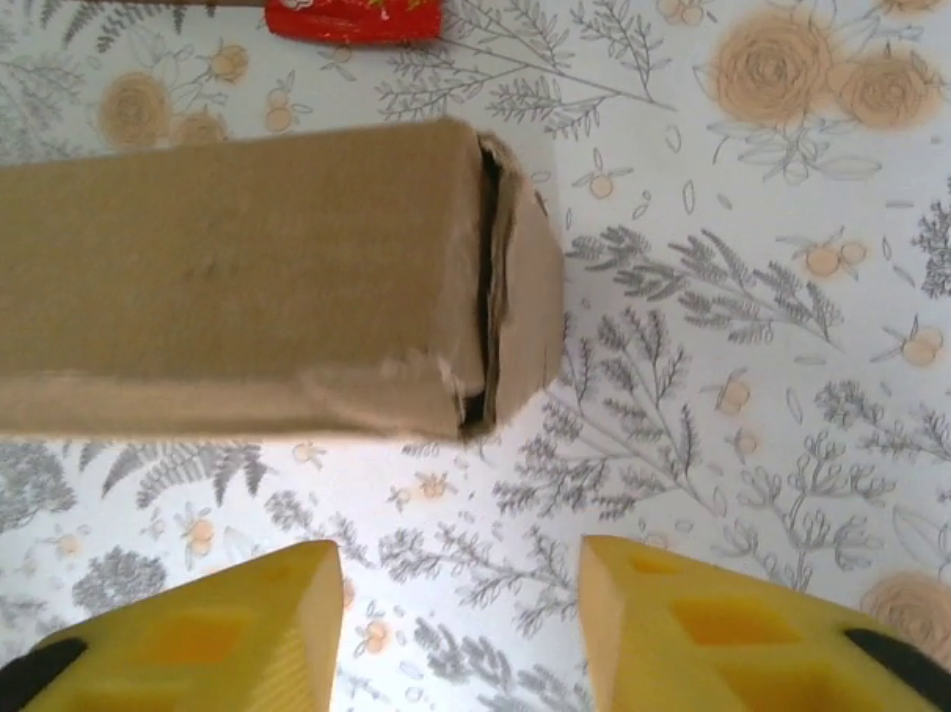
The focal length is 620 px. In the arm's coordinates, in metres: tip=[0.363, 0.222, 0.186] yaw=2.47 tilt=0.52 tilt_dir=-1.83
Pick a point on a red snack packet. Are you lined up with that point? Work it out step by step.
Red snack packet: at (346, 2)
Spot straight below the gripper: (545, 431)
Gap right in the image: about -0.078 m
Gap up in the image: about 0.185 m
Image right, in the arm's axes = (cos(yaw), sin(yaw)) = (cos(2.47), sin(2.47)) = (-0.783, 0.622)
Image up, in the arm's axes = (-sin(yaw), cos(yaw)) = (-0.622, -0.783)
Move = gap right * image right + gap up * image up = -0.078 * (-0.783, 0.622) + 0.185 * (-0.622, -0.783) = (-0.054, -0.193) m
New position = tip + move = (0.363, 0.222) + (-0.054, -0.193) = (0.309, 0.029) m
Distance to move = sqrt((-0.054)^2 + (-0.193)^2) = 0.200 m
Lined up (within 0.02 m)? 0.200 >= 0.02, so no
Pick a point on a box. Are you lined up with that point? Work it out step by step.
Box: at (357, 281)
Spot straight below the gripper: (545, 431)
Gap right in the image: about -0.011 m
Gap up in the image: about 0.043 m
Image right, in the arm's axes = (cos(yaw), sin(yaw)) = (cos(2.47), sin(2.47)) = (-0.783, 0.622)
Image up, in the arm's axes = (-sin(yaw), cos(yaw)) = (-0.622, -0.783)
Move = gap right * image right + gap up * image up = -0.011 * (-0.783, 0.622) + 0.043 * (-0.622, -0.783) = (-0.018, -0.041) m
New position = tip + move = (0.363, 0.222) + (-0.018, -0.041) = (0.345, 0.181) m
Distance to move = sqrt((-0.018)^2 + (-0.041)^2) = 0.045 m
Lined up (within 0.02 m)? 0.045 >= 0.02, so no
